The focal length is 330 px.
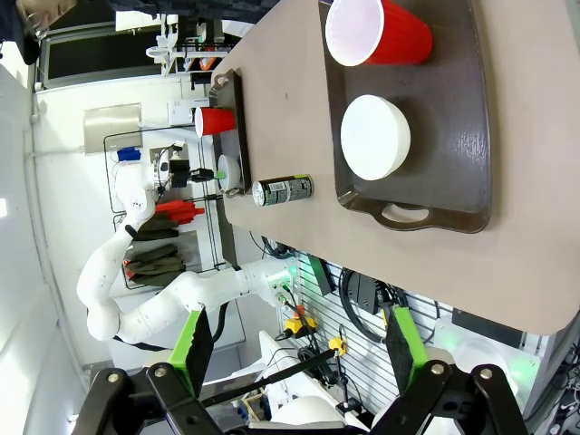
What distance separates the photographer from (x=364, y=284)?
0.79 meters

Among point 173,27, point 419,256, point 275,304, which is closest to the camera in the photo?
point 419,256

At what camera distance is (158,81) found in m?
3.79

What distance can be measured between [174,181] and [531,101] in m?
0.94

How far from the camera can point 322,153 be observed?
61.8 cm

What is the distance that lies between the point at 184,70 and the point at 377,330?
323.5cm

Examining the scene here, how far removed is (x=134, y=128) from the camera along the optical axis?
3830 millimetres

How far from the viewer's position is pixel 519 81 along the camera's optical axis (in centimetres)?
26.4

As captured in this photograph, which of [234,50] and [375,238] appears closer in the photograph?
[375,238]

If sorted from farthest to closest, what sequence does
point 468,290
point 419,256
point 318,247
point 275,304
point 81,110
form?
1. point 81,110
2. point 275,304
3. point 318,247
4. point 419,256
5. point 468,290

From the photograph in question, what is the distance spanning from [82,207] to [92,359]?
2459 millimetres

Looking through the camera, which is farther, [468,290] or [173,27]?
[173,27]

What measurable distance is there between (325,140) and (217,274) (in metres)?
0.68

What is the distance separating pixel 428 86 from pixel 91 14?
4538mm

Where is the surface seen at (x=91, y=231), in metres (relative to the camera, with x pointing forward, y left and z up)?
(3.898, 2.755, -0.092)

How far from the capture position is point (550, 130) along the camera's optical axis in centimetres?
24.8

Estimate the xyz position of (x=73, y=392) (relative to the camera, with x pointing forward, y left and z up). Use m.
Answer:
(3.541, 3.181, -2.423)

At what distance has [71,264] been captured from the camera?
151.68 inches

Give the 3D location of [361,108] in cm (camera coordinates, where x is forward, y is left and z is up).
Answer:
(41.2, -8.8, 15.4)

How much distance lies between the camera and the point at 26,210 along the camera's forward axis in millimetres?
3138

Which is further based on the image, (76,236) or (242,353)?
(242,353)

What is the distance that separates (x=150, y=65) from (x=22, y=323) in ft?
11.54

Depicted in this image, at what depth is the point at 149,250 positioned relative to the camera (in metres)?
4.20
